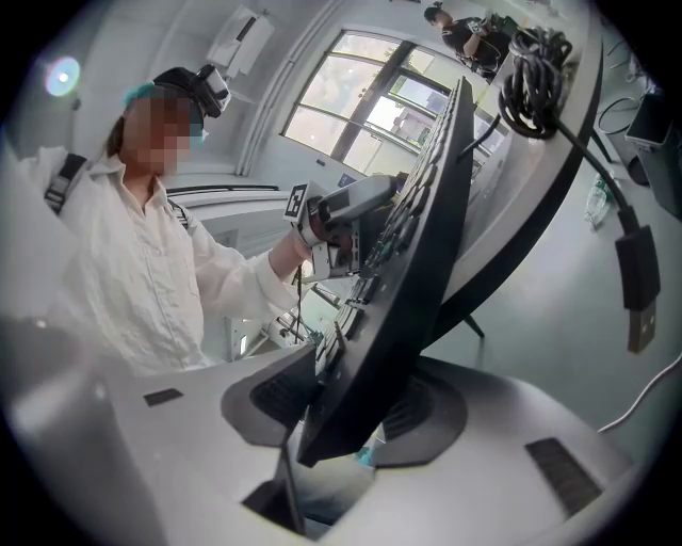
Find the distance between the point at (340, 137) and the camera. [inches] Looks like 121.0 in.
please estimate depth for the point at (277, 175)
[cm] I'd say 377.8 cm.
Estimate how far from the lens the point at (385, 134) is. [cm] 276.6 cm.
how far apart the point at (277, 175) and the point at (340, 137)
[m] ~1.894 m
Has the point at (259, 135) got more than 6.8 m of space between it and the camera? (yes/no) No.
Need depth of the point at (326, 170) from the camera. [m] 3.283 m from the camera.
